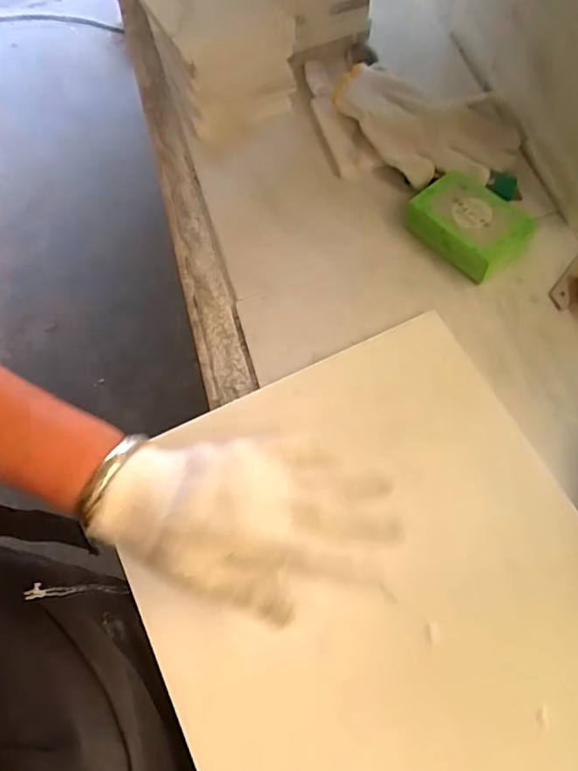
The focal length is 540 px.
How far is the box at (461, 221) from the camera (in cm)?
46.4
